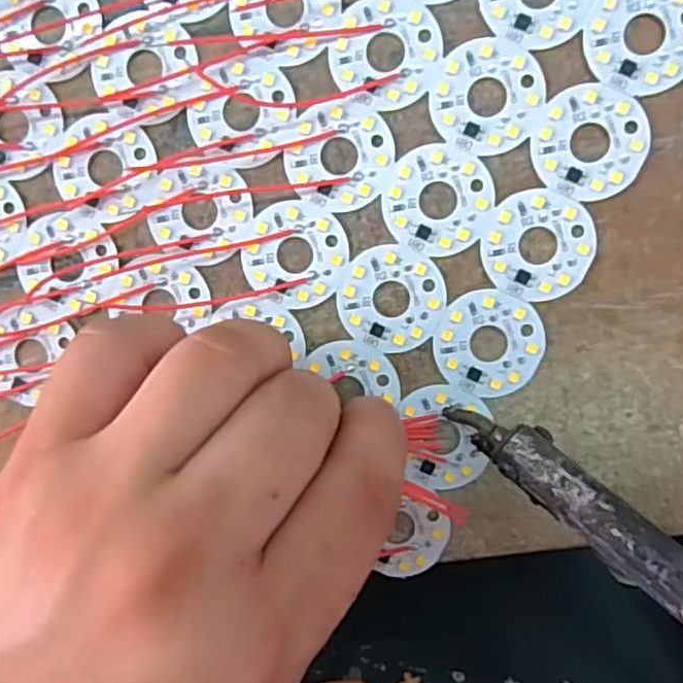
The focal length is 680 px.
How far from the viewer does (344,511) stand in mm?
144

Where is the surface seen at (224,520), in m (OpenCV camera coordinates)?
(-0.023, 0.034, 0.130)

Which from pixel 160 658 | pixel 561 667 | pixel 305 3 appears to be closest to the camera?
pixel 160 658

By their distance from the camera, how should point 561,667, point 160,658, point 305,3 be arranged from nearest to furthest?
1. point 160,658
2. point 305,3
3. point 561,667

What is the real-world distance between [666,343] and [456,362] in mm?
59

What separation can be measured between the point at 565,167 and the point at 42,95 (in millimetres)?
151

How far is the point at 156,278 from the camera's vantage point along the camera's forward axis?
198 millimetres

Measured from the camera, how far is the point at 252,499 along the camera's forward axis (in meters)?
0.134

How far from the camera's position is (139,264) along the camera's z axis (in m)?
0.198

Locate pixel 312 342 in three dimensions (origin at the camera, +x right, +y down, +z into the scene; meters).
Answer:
(-0.009, 0.000, 0.200)

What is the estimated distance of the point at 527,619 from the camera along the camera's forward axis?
0.234 m

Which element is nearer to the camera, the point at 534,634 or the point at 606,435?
the point at 606,435

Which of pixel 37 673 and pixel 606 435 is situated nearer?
pixel 37 673

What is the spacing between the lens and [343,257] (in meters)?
0.196

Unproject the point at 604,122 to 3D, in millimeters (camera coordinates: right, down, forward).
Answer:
(71, -60, 188)

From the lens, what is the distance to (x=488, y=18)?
0.185 metres

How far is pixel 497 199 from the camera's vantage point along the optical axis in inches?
7.57

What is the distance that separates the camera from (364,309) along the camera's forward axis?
19.8 cm

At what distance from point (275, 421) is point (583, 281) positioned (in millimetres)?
102

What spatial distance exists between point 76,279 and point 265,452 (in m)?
0.097

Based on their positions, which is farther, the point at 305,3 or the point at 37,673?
the point at 305,3
